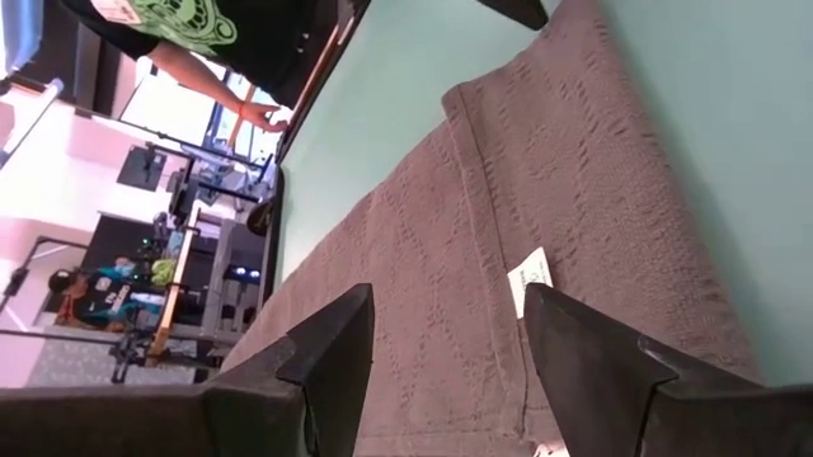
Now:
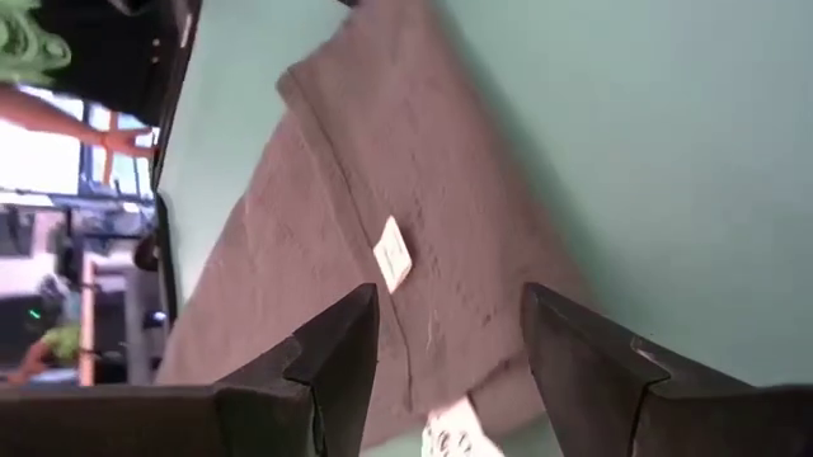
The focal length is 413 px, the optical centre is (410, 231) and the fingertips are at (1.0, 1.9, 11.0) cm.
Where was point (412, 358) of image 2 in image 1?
[530, 386]
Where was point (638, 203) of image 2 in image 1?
out of view
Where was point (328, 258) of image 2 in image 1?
[451, 268]
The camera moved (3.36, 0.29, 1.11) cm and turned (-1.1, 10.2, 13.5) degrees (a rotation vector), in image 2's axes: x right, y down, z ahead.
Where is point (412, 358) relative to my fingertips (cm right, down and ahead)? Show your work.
In image 1: (530, 386)
Lens distortion: small
Without the rotation = (530, 386) rotated by (1.1, -10.2, -13.5) degrees = (484, 349)
Shift in x = 484 - 412 = 72 px
Pixels from centre = 484 - 410 = 74 px
Depth = (focal length * move right - pixels from centre * move ahead) / shift = (413 * 3.36 - 74 * 1.11) / 72 = (1387.68 - 82.14) / 72 = 1305.54 / 72 = 18.1 cm
Right of the camera = (x - centre x) * depth / focal length = (412 - 410) * 18.1 / 413 = 0.1 cm
Down from the camera = (y - centre y) * depth / focal length = (358 - 231) * 18.1 / 413 = 5.6 cm
Offset = (right, down, depth) - fingertips = (0.1, 5.6, 18.1) - (1.0, 1.9, 11.0) = (-0.9, 3.7, 7.1) cm
Between the fingers? no
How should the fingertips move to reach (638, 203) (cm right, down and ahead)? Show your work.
In image 1: out of view, so can't triangulate
Depth by eye: about 13.5 cm
Right of the camera = (x - centre x) * depth / focal length = (638 - 410) * 13.5 / 413 = 7.5 cm
Down from the camera = (y - centre y) * depth / focal length = (203 - 231) * 13.5 / 413 = -0.9 cm
Offset = (right, down, depth) - fingertips = (7.5, -0.9, 13.5) - (1.0, 1.9, 11.0) = (6.5, -2.8, 2.5) cm
Between the fingers? no
